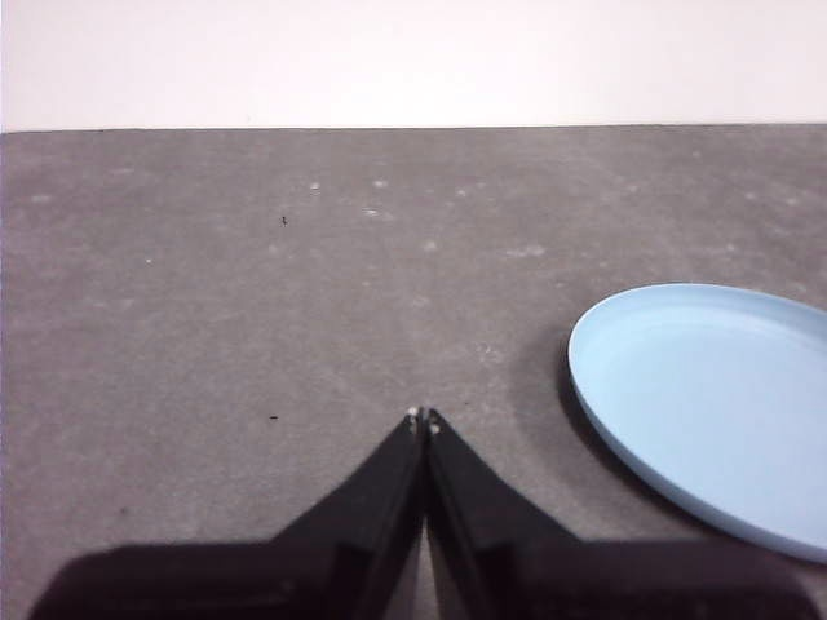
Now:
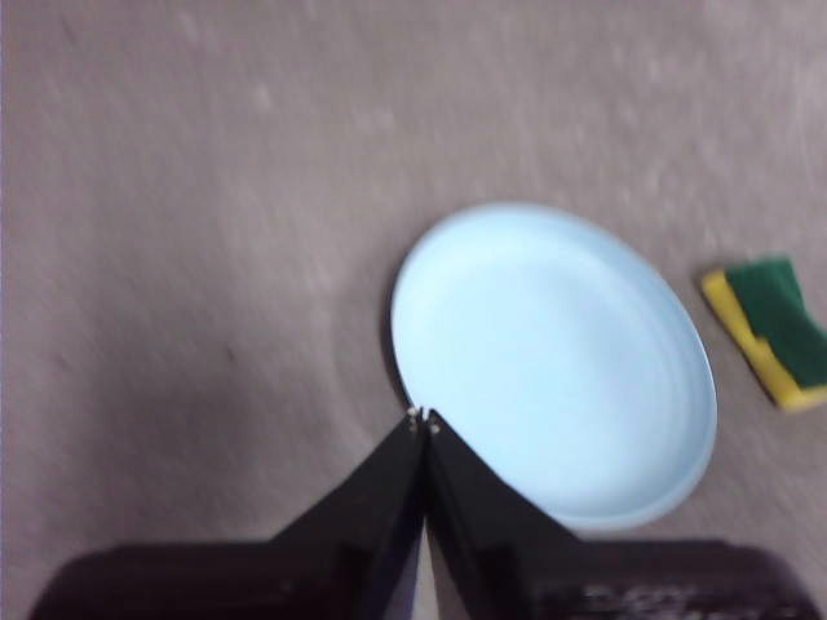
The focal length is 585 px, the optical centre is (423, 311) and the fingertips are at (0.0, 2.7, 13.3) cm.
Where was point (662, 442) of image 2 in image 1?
out of view
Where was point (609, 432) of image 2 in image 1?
out of view
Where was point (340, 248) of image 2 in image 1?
[510, 336]
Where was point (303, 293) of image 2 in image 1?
[479, 368]
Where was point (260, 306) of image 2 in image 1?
[441, 378]
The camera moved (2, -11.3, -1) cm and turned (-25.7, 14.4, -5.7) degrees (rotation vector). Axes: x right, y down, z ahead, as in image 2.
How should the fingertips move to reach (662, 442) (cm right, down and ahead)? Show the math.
Same point in image 1: out of view, so can't triangulate
Estimated depth ≈ 33.9 cm
Right of the camera = (x - centre x) × depth / focal length = (662 - 423) × 33.9 / 585 = 13.8 cm
Down from the camera = (y - centre y) × depth / focal length = (442 - 311) × 33.9 / 585 = 7.6 cm
Offset = (right, down, depth) - fingertips = (13.8, 7.6, 33.9) - (0.0, 2.7, 13.3) = (13.8, 4.9, 20.6) cm
If I closed now, would that point be between the fingertips? no
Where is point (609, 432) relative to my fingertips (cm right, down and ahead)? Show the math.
Same point in image 1: out of view, so can't triangulate
Estimated depth ≈ 34.3 cm
Right of the camera = (x - centre x) × depth / focal length = (609 - 423) × 34.3 / 585 = 10.9 cm
Down from the camera = (y - centre y) × depth / focal length = (432 - 311) × 34.3 / 585 = 7.1 cm
Offset = (right, down, depth) - fingertips = (10.9, 7.1, 34.3) - (0.0, 2.7, 13.3) = (10.9, 4.4, 21.0) cm
If I closed now, would that point be between the fingertips? no
